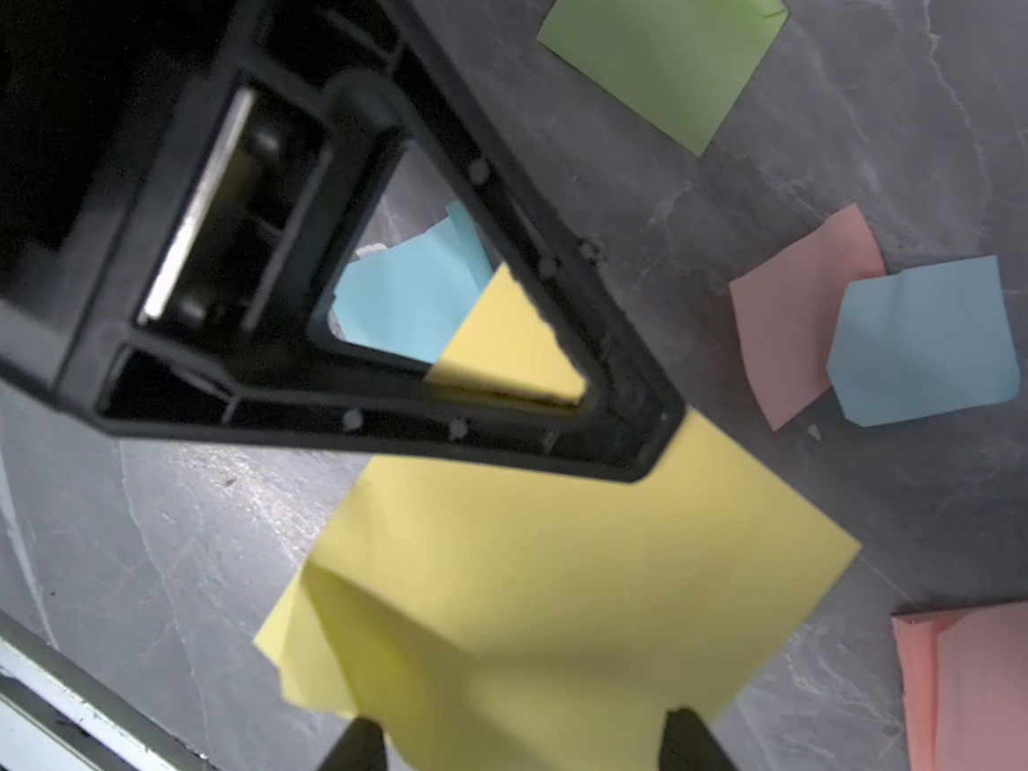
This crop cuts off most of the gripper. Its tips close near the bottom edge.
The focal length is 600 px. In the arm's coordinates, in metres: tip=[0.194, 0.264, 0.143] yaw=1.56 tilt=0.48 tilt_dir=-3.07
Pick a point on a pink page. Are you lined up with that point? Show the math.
Pink page: pixel (786, 296)
Where the gripper would land: (512, 722)
Error right in the image ≈ 0.095 m
Error up in the image ≈ 0.090 m
Image right, in the arm's axes = (cos(yaw), sin(yaw)) = (cos(1.56), sin(1.56)) = (0.011, 1.000)
Image up, in the arm's axes = (-sin(yaw), cos(yaw)) = (-1.000, 0.011)
Move = error right × image right + error up × image up = 0.095 × (0.011, 1.000) + 0.090 × (-1.000, 0.011) = (-0.089, 0.096) m
Target = tip + move = (0.194, 0.264) + (-0.089, 0.096) = (0.105, 0.360) m
Distance to move = √((-0.089)² + 0.096²) = 0.131 m
Lined up (within 0.02 m)? 0.131 ≥ 0.02, so no
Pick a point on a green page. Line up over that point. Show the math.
Green page: pixel (667, 18)
Where the gripper would land: (512, 722)
Error right in the image ≈ 0.051 m
Error up in the image ≈ 0.186 m
Image right, in the arm's axes = (cos(yaw), sin(yaw)) = (cos(1.56), sin(1.56)) = (0.011, 1.000)
Image up, in the arm's axes = (-sin(yaw), cos(yaw)) = (-1.000, 0.011)
Move = error right × image right + error up × image up = 0.051 × (0.011, 1.000) + 0.186 × (-1.000, 0.011) = (-0.185, 0.053) m
Target = tip + move = (0.194, 0.264) + (-0.185, 0.053) = (0.009, 0.317) m
Distance to move = √((-0.185)² + 0.053²) = 0.192 m
Lined up already (within 0.02 m)? 0.192 ≥ 0.02, so no
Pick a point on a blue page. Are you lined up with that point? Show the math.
Blue page: pixel (922, 352)
Where the gripper would land: (512, 722)
Error right in the image ≈ 0.144 m
Error up in the image ≈ 0.071 m
Image right, in the arm's axes = (cos(yaw), sin(yaw)) = (cos(1.56), sin(1.56)) = (0.011, 1.000)
Image up, in the arm's axes = (-sin(yaw), cos(yaw)) = (-1.000, 0.011)
Move = error right × image right + error up × image up = 0.144 × (0.011, 1.000) + 0.071 × (-1.000, 0.011) = (-0.069, 0.145) m
Target = tip + move = (0.194, 0.264) + (-0.069, 0.145) = (0.125, 0.409) m
Distance to move = √((-0.069)² + 0.145²) = 0.161 m
Lined up (within 0.02 m)? 0.161 ≥ 0.02, so no
